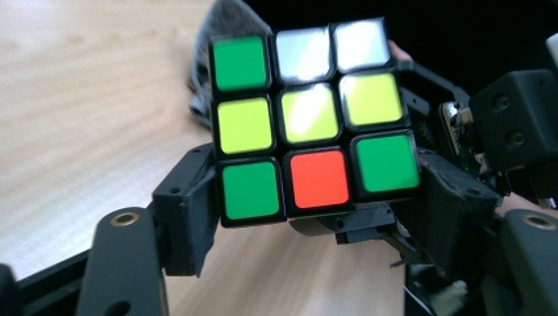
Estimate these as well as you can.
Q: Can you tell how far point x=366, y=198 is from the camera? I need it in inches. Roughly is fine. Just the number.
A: 3
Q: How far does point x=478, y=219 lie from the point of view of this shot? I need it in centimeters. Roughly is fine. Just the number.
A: 7
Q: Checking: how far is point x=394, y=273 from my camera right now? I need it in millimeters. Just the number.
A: 256
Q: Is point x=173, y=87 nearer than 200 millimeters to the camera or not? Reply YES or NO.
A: NO.
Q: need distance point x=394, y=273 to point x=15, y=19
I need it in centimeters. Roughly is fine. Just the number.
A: 37
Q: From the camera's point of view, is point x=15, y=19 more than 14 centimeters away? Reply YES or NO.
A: YES.
